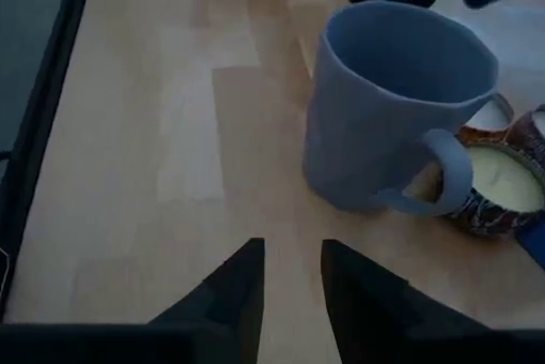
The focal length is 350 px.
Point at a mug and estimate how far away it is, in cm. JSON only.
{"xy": [405, 69], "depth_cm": 21.0}
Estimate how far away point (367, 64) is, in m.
0.213
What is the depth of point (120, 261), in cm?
19.8
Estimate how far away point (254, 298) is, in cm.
7.3
